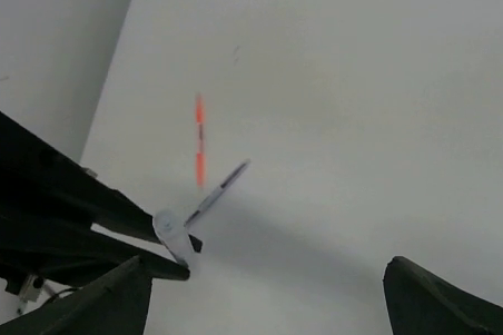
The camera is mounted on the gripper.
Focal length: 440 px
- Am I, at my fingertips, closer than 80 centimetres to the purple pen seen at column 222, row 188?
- yes
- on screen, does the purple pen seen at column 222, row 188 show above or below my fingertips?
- above
